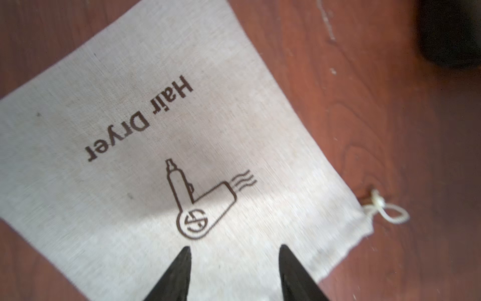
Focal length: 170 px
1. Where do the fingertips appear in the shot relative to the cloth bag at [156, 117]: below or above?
The fingertips appear below the cloth bag at [156, 117] in the shot.
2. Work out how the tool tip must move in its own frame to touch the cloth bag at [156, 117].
You'd move 63mm to the left, 53mm up and 66mm forward.
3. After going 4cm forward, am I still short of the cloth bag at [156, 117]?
Yes
